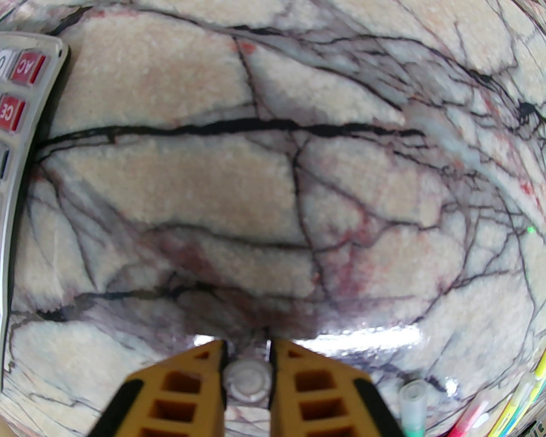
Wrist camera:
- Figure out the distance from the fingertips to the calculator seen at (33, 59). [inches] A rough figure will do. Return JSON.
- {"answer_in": 5}
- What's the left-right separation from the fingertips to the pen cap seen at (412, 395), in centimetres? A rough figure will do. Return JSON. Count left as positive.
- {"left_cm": -9}
